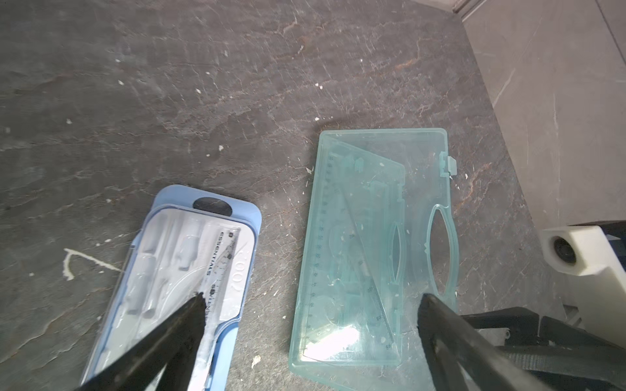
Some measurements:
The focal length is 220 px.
Is the fingertip distance to the teal translucent board near (x=383, y=171) shorter than 12cm? True or false?
False.
